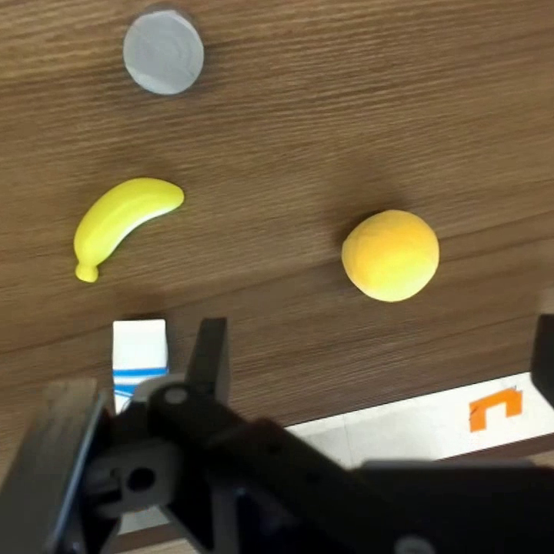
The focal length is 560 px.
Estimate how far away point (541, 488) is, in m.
0.088
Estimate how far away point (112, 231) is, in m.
0.395
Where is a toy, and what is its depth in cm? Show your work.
Location: (144, 198)
Endpoints: (77, 257), (163, 181)
Apparent size = sqrt((163 - 77)**2 + (257 - 181)**2) = 115 px
Actual size ~ 8.4 cm
Distance from the camera = focal length * actual size / apparent size = 560 * 8.4 / 115 = 40.9 cm
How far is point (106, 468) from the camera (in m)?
0.101
